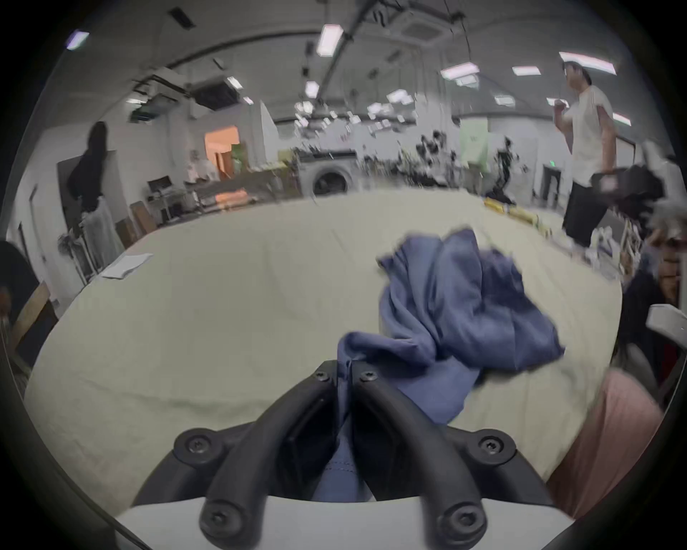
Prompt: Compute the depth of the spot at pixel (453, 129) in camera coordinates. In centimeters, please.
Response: Approximately 532.6cm.

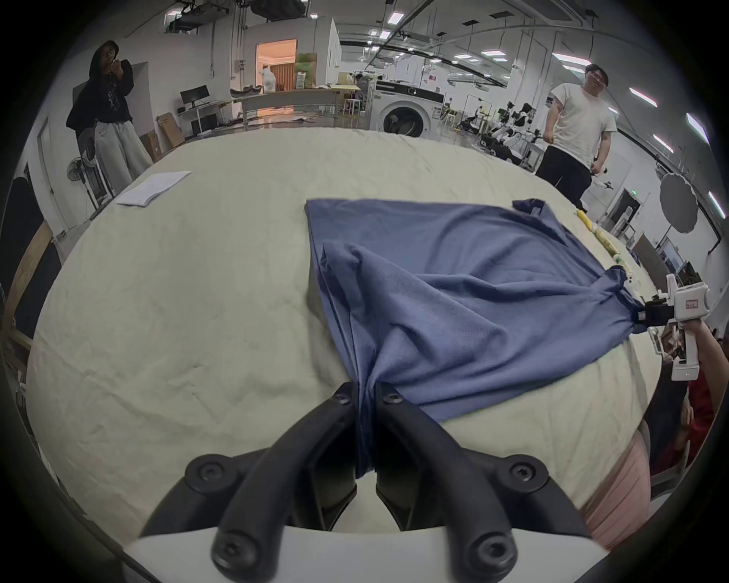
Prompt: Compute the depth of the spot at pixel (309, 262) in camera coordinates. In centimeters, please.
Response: Approximately 23.1cm.

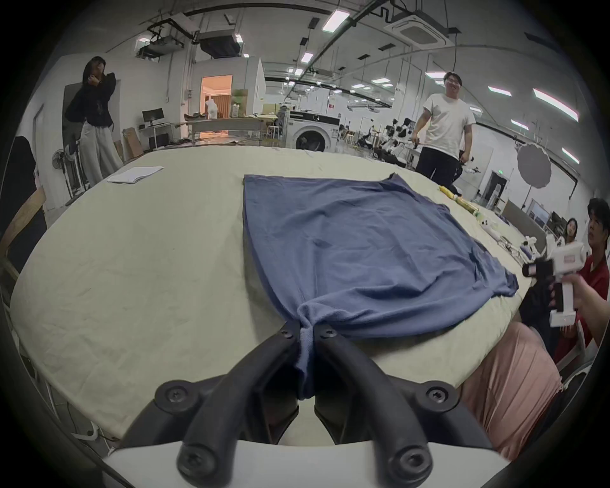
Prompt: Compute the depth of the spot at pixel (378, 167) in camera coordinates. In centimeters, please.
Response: Approximately 90.2cm.

